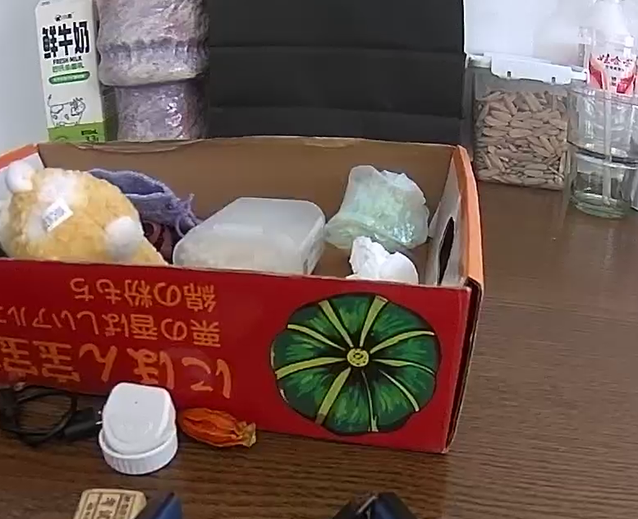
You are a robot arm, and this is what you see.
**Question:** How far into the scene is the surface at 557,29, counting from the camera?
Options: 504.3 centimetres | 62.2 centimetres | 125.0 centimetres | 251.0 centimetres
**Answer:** 62.2 centimetres

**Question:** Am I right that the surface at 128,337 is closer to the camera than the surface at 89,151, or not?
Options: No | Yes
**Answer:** Yes

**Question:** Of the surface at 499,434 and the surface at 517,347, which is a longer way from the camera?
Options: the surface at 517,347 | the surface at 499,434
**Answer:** the surface at 517,347

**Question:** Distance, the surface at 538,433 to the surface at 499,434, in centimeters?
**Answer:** 1.8 centimetres

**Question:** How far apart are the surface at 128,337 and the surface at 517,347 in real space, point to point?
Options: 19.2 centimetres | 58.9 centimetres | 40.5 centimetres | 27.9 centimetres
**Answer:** 19.2 centimetres

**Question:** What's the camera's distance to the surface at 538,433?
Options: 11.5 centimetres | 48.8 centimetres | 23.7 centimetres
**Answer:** 23.7 centimetres

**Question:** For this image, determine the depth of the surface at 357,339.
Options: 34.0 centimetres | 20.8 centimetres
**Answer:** 20.8 centimetres

